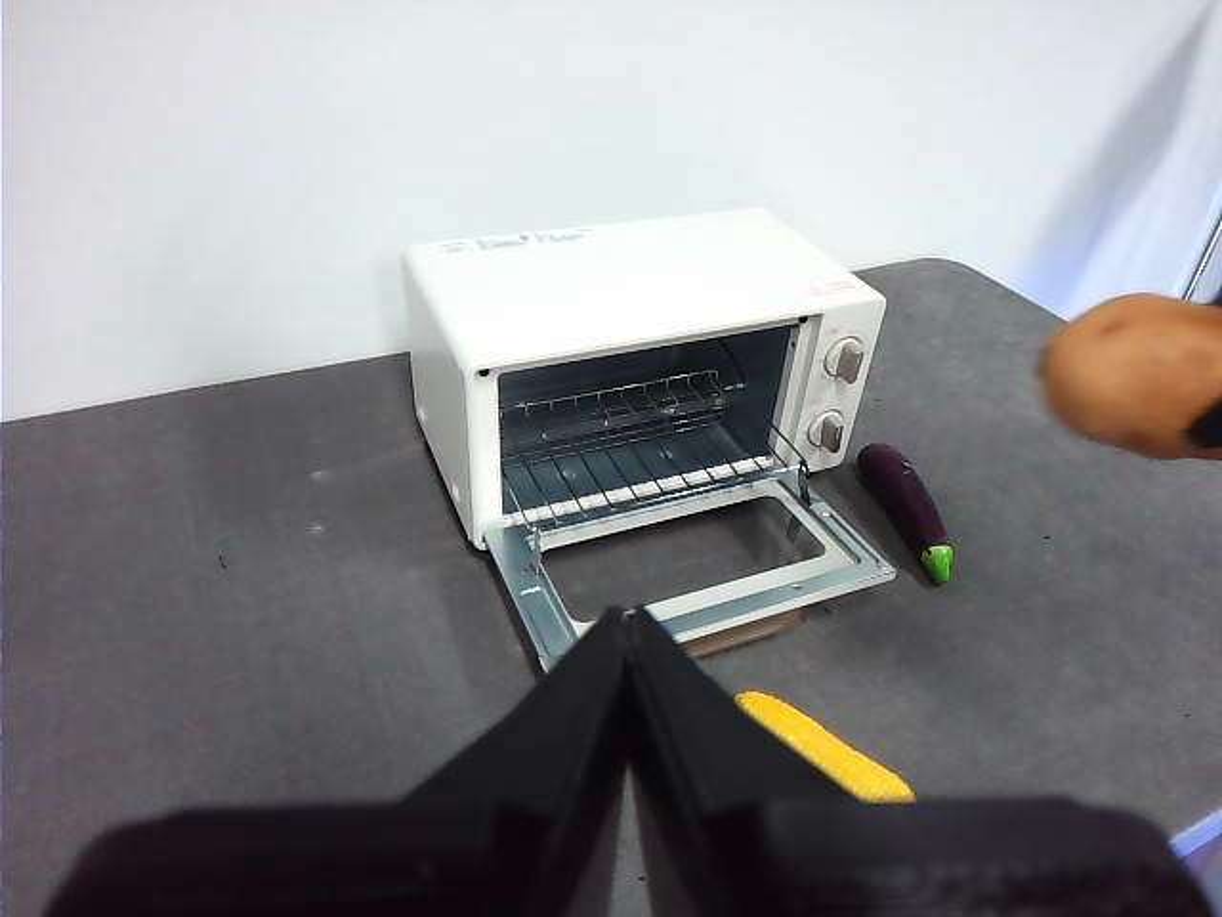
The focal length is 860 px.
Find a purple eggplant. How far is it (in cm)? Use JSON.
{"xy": [888, 476], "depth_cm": 80.0}
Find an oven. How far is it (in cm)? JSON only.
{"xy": [638, 390], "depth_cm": 85.7}
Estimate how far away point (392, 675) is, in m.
0.630
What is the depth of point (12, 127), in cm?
70.0
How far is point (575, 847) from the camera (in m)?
0.084
